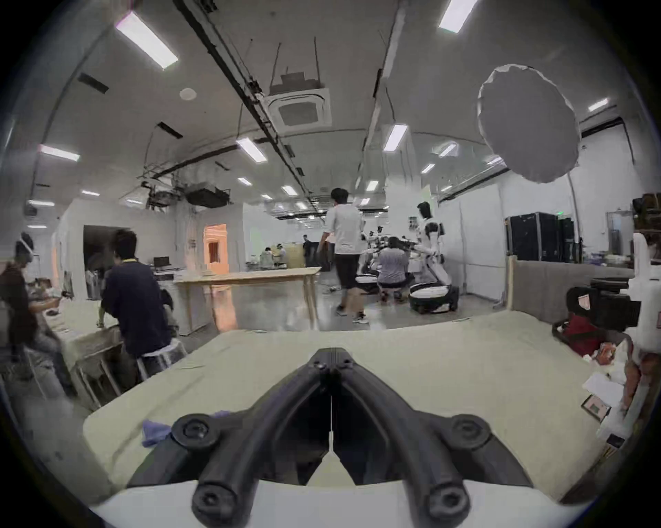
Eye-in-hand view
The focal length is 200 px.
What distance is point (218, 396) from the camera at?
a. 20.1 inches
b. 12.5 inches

a

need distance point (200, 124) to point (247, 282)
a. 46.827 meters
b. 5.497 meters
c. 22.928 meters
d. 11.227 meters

b

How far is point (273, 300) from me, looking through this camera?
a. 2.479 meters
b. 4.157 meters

b

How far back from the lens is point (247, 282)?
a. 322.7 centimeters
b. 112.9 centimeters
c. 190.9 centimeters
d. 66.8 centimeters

c

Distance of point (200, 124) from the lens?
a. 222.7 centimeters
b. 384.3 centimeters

b

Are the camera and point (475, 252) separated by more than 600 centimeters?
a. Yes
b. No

b

